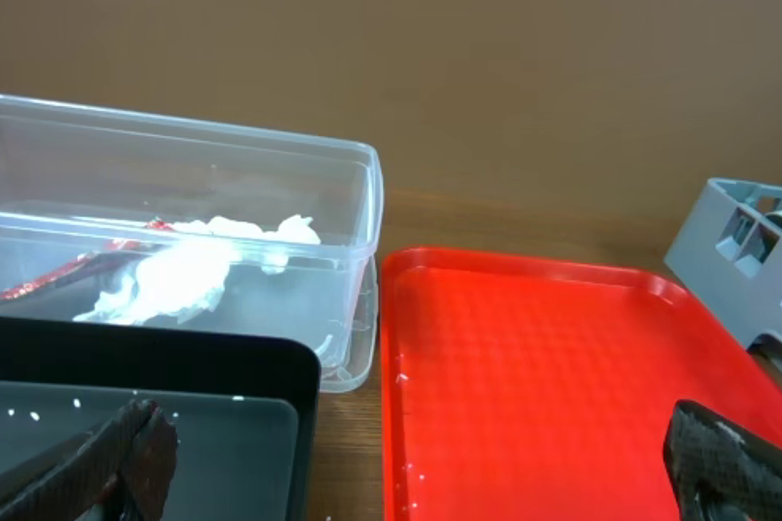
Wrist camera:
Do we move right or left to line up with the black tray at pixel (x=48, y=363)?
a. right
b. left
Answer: b
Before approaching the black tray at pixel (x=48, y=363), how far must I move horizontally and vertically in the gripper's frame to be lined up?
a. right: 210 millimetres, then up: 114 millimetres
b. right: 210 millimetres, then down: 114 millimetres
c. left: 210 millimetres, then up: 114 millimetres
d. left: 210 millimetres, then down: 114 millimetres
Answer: d
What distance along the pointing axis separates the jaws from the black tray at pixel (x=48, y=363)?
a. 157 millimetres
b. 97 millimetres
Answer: a
